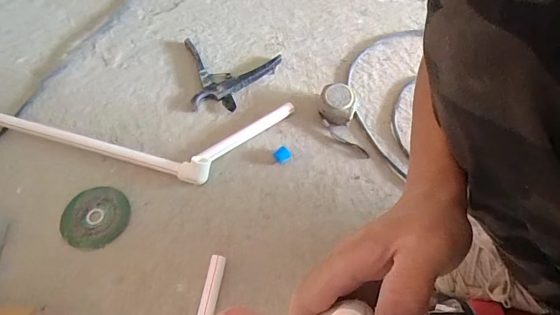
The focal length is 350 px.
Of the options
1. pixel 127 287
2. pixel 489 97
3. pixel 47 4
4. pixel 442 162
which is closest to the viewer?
pixel 489 97

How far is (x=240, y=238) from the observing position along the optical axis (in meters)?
0.52

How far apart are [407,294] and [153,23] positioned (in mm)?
688

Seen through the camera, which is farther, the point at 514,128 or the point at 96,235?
the point at 96,235

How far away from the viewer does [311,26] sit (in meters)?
0.72

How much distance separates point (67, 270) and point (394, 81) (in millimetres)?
612

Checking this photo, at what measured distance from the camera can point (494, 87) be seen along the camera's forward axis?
0.16 metres

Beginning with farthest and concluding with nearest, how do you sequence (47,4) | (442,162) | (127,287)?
(47,4) > (127,287) > (442,162)

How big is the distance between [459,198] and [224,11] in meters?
0.64

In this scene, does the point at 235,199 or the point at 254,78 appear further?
the point at 254,78

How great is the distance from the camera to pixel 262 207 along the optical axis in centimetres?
54.0

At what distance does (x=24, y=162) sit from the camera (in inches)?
21.56

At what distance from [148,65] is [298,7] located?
0.33 m

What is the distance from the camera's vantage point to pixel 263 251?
0.51 meters

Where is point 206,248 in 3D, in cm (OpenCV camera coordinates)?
(-10.5, 13.0, 50.6)

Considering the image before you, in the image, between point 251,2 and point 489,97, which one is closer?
point 489,97

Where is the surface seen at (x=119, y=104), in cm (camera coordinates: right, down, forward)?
(-27.7, -9.2, 61.0)

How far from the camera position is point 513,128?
0.563ft

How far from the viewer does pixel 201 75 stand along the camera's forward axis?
2.080ft

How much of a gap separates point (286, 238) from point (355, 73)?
13.56 inches

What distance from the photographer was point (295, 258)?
50.4 cm

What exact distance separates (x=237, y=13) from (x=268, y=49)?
0.381 ft

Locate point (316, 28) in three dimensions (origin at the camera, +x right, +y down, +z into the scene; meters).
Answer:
(0.074, -0.264, 0.724)
